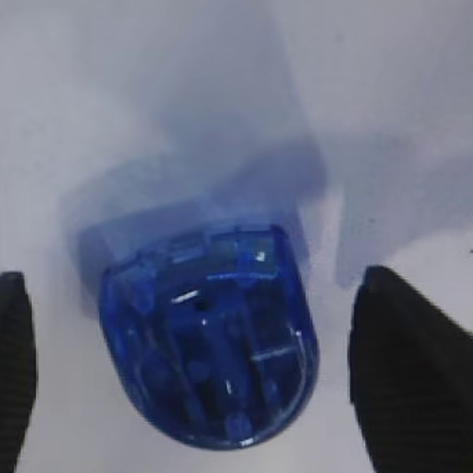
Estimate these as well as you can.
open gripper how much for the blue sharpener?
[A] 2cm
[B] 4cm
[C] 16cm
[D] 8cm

B

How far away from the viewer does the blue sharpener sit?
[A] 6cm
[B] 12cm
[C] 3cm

B

